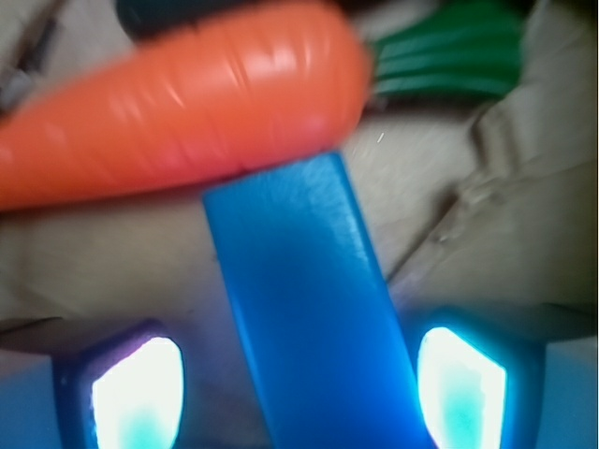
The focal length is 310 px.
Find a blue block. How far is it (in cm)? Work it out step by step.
Position in the image: (314, 312)
Edge pixels: (241, 340), (389, 295)
Size in the image = sqrt((389 - 241)**2 + (340 - 295)**2) = 155 px
Actual size ~ 3.0 cm
Depth = focal length * actual size / size in the image = 310 * 3.0 / 155 = 6.0 cm
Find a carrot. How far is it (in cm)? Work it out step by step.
Position in the image: (258, 88)
Edge pixels: (160, 40), (197, 181)
Size in the image = sqrt((197 - 160)**2 + (181 - 40)**2) = 146 px
Actual size ~ 2.6 cm
Depth = focal length * actual size / size in the image = 310 * 2.6 / 146 = 5.5 cm
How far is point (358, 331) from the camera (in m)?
0.059
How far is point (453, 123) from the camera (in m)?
0.071
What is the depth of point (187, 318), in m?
0.075
